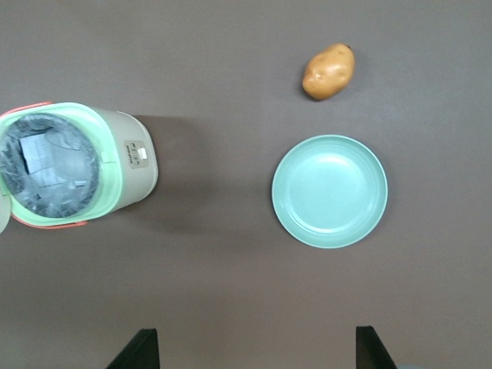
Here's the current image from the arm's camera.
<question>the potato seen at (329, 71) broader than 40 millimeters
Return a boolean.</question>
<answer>true</answer>
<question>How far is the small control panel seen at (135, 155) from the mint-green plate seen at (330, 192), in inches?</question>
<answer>Roughly 13 inches in a straight line.</answer>
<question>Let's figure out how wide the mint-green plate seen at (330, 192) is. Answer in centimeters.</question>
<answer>The mint-green plate seen at (330, 192): about 20 centimeters.</answer>
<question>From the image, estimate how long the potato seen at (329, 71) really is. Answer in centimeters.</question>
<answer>Around 9 centimeters, longest side.</answer>
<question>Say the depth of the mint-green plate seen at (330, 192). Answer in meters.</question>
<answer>I'd estimate 0.59 meters.</answer>
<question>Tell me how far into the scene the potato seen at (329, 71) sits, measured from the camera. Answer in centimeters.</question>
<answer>About 51 centimeters.</answer>
